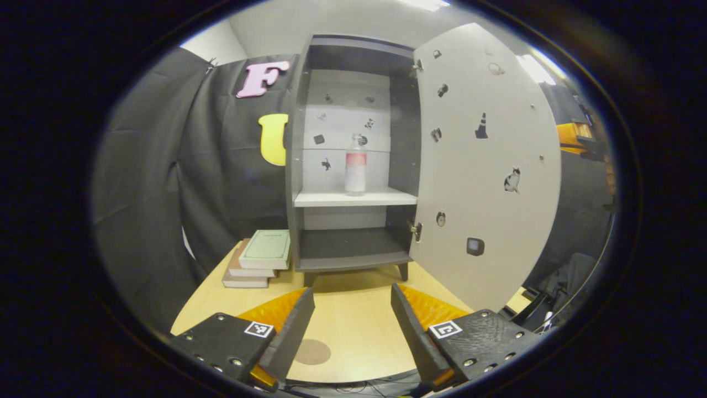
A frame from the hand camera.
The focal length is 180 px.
The z-distance from the camera to the table located at <353, 326> is 15 inches.
The camera's distance to the bottle located at <355, 165> comes out to 20 inches.
From where the picture was taken, the spot at pixel <391, 313> is about 17 inches away.
The range from the camera to the spot at pixel <297, 221> is 19 inches.
Of the two, the spot at pixel <405, 178> and the spot at pixel <273, 176>, the one nearest the camera is the spot at pixel <405, 178>.
The spot at pixel <485, 147> is at a depth of 10 inches.
The camera sees the spot at pixel <402, 125> at a depth of 23 inches.
The direct distance between the spot at pixel <297, 221> and the table located at <353, 326> works out to 15 inches.
